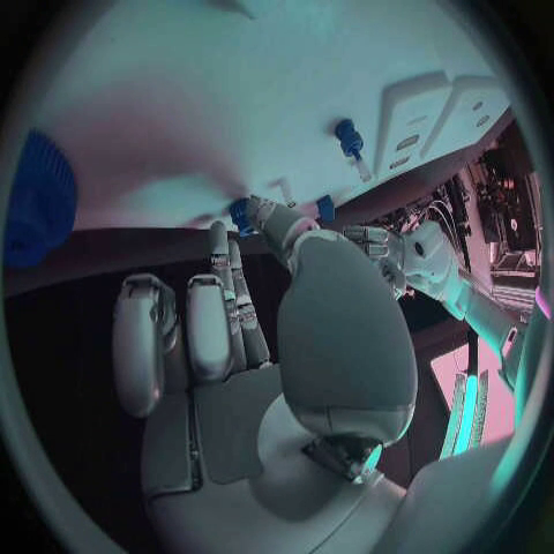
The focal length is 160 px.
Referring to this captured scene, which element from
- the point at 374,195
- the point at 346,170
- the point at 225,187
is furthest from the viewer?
the point at 374,195

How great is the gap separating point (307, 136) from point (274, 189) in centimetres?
5.1

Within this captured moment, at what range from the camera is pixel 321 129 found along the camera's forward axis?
7.6 centimetres

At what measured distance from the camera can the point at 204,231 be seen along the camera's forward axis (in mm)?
157

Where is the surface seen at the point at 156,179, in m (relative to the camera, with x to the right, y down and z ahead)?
(-0.062, -0.041, 0.063)

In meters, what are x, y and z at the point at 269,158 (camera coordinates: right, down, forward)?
(-0.002, -0.061, 0.088)

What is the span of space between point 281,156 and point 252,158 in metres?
0.020

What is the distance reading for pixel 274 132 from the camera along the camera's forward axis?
70 millimetres

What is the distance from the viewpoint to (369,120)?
7.1 centimetres

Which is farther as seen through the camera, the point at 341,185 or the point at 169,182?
the point at 341,185

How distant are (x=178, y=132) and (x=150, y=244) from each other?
0.113 meters

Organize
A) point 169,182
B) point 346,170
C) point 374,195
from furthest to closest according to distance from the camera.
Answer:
point 374,195
point 346,170
point 169,182

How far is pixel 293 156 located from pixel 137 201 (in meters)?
0.102

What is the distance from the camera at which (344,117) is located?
68mm

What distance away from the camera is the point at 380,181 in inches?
7.01

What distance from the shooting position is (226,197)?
0.361ft

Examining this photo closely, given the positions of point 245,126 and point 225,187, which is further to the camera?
point 225,187

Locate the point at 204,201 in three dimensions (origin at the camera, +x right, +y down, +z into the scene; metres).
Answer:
(-0.049, -0.044, 0.102)

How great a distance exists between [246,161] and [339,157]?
79 mm

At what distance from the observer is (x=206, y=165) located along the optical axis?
0.073 meters

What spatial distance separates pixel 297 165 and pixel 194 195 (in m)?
0.075

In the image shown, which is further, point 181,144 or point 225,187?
point 225,187

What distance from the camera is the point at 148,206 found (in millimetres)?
75
